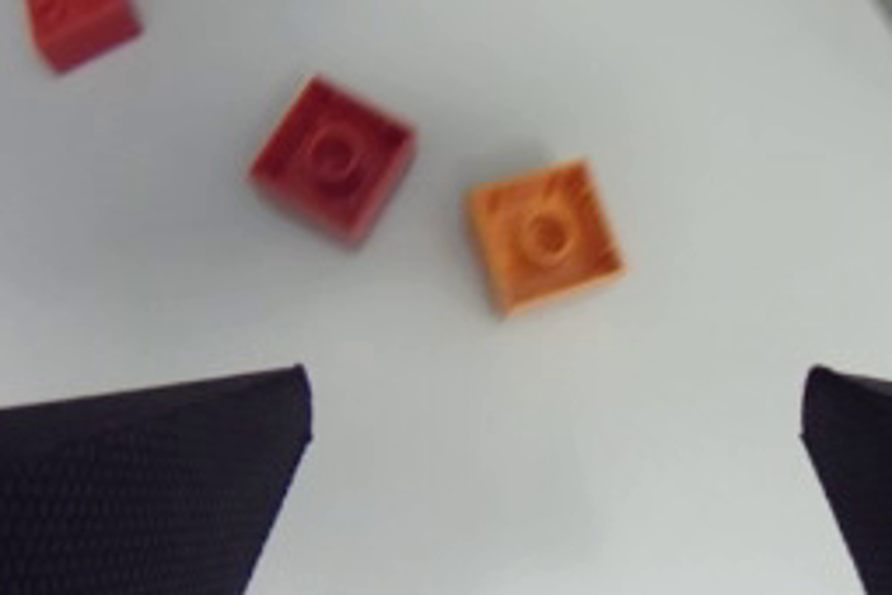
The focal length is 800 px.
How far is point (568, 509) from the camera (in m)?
0.195
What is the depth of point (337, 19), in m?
0.229
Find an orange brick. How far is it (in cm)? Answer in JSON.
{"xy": [547, 246], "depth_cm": 20.1}
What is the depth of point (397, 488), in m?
0.189
